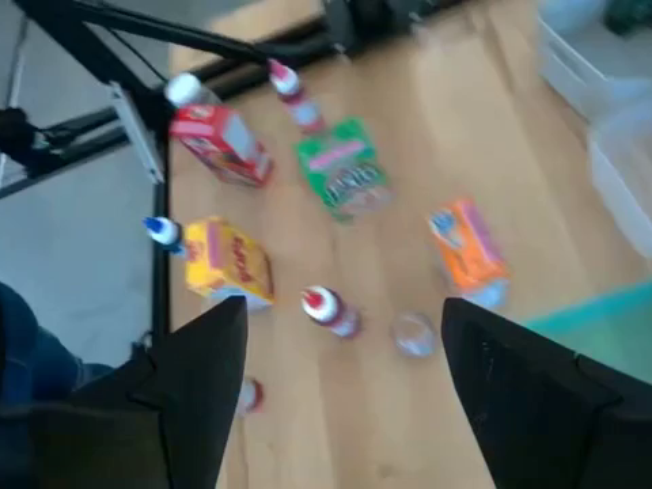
1. Which side of the blue-capped bottle at (163, 230) would you tap to send it away from the middle of the picture, left or right?
right
2. Suppose the picture is shown in a mirror. Does the orange carton at (474, 265) then appear on the left?
yes
3. If the blue-capped bottle at (163, 230) must end up exactly halfway across the photo, which way does it travel, right or left?
right
